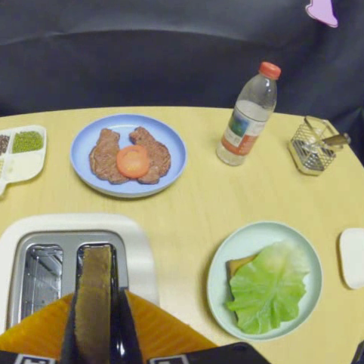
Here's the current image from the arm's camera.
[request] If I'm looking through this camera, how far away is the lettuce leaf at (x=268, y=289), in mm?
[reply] 292 mm
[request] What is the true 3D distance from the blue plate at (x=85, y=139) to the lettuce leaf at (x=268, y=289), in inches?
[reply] 16.7 in
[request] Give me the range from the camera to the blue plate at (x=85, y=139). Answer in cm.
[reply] 42.6 cm
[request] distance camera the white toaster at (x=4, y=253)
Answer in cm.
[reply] 12.8 cm
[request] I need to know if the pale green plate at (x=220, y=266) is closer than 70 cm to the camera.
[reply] Yes
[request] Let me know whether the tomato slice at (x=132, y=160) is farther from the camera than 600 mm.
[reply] No
